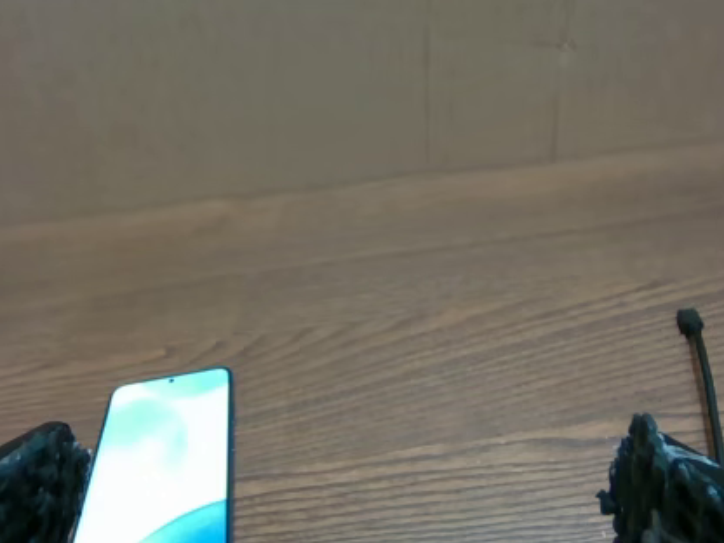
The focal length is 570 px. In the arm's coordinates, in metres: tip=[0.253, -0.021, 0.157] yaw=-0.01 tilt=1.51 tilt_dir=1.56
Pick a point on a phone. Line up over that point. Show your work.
Phone: at (155, 512)
Spot straight below the gripper: below the picture
Offset right in the picture ~ -0.108 m
Offset up in the picture ~ 0.112 m
Picture right, in the arm's axes = (cos(yaw), sin(yaw)) = (cos(-0.01), sin(-0.01)) = (1.000, -0.010)
Picture up, in the arm's axes = (-sin(yaw), cos(yaw)) = (0.010, 1.000)
Move = offset right * picture right + offset up * picture up = -0.108 * (1.000, -0.010) + 0.112 * (0.010, 1.000) = (-0.107, 0.113) m
Goal = tip + move = (0.253, -0.021) + (-0.107, 0.113) = (0.146, 0.092) m
Distance to move = sqrt((-0.107)**2 + 0.113**2) = 0.156 m
Already lined up (within 0.02 m)? 0.156 >= 0.02, so no
